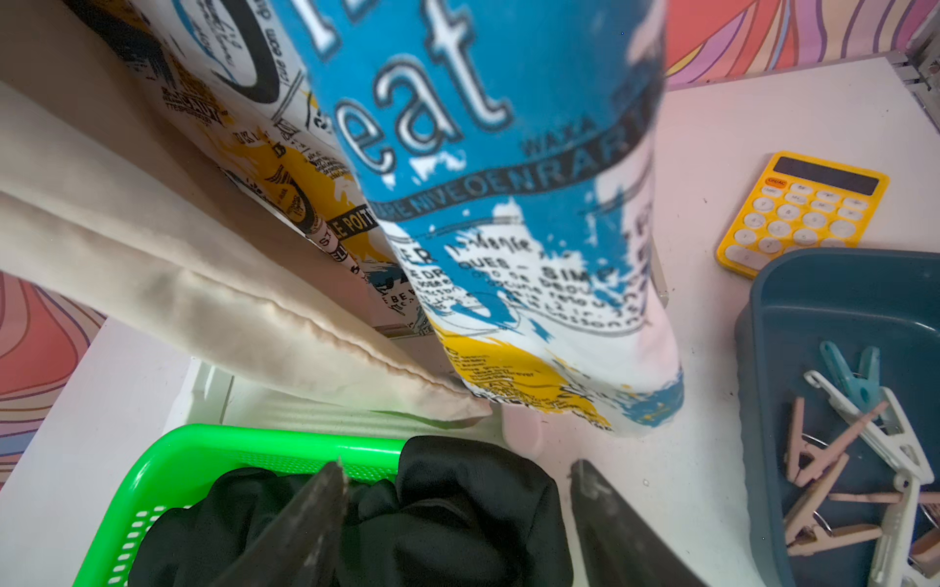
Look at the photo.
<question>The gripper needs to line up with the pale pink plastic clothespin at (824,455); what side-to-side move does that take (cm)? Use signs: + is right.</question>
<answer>+26</answer>
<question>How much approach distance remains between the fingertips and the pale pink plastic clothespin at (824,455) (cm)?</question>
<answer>10</answer>
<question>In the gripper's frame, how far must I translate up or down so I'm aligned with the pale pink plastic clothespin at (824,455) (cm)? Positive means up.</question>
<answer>-11</answer>
